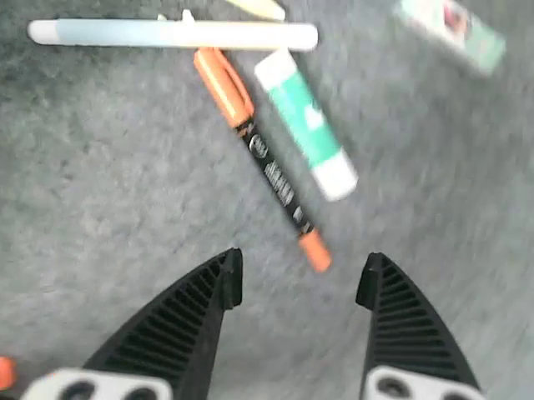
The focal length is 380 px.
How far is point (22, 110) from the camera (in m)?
0.206
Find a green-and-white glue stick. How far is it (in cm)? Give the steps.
Position in the image: (304, 125)
Edge pixels: (290, 135), (324, 116)
Apparent size = sqrt((324 - 290)^2 + (135 - 116)^2) = 39 px
Real size ≈ 2.1 cm
Distance from the camera = focal length * real size / apparent size = 380 * 2.1 / 39 = 20.5 cm
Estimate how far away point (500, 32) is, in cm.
21.1
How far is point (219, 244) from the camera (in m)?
0.229
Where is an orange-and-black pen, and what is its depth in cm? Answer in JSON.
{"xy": [263, 162], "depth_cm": 21.6}
